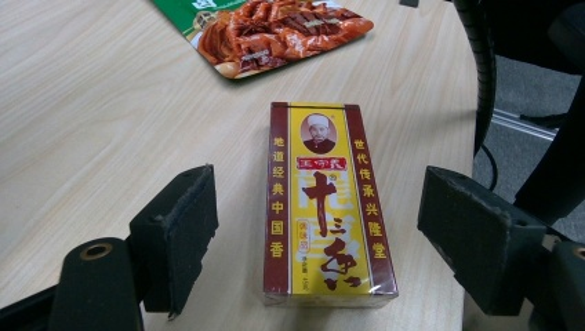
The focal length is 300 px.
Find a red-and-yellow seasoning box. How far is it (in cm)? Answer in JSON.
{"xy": [327, 262], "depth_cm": 13.3}
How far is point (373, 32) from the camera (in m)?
0.30
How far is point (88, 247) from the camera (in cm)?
6.6
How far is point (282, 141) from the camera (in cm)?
17.5
